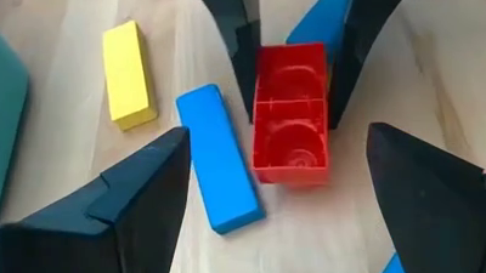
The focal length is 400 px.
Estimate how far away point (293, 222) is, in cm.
18.1
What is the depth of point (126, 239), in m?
0.064
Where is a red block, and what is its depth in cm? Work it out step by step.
Location: (290, 158)
Edges: (287, 45), (290, 184)
Apparent size = sqrt((290 - 287)^2 + (184 - 45)^2) = 139 px
True size ≈ 6.3 cm
Distance from the camera = focal length * true size / apparent size = 400 * 6.3 / 139 = 18.1 cm
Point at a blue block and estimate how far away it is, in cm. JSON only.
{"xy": [231, 203], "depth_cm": 17.9}
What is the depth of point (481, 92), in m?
0.191
